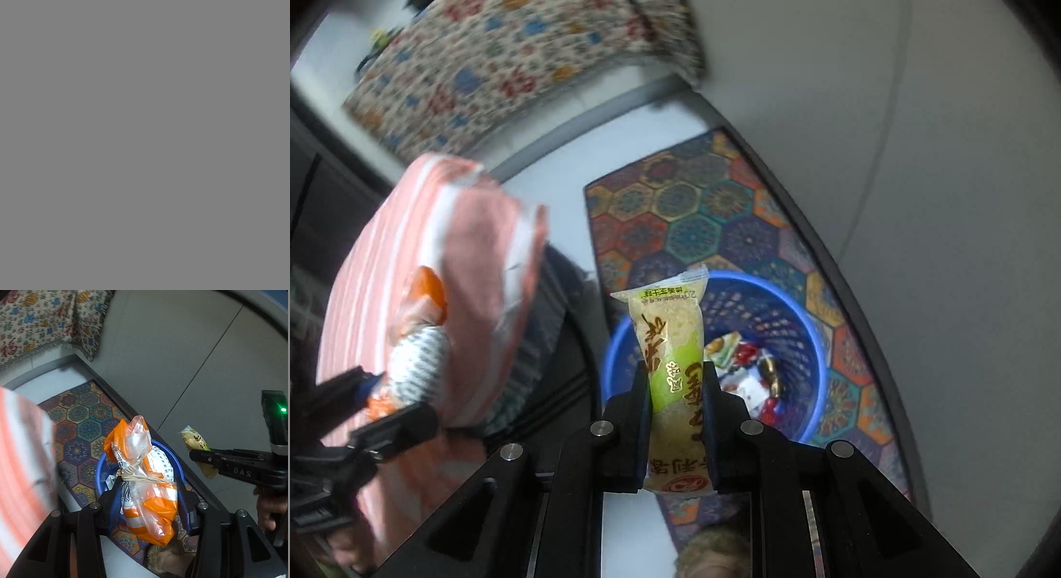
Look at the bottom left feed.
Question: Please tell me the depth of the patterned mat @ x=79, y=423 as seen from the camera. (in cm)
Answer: about 65.9 centimetres

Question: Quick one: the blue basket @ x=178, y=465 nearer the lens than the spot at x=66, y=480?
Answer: yep

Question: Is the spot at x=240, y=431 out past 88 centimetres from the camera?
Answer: nope

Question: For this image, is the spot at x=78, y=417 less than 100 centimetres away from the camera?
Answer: yep

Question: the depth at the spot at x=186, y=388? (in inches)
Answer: about 16.8 inches

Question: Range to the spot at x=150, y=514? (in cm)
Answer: about 8.8 centimetres

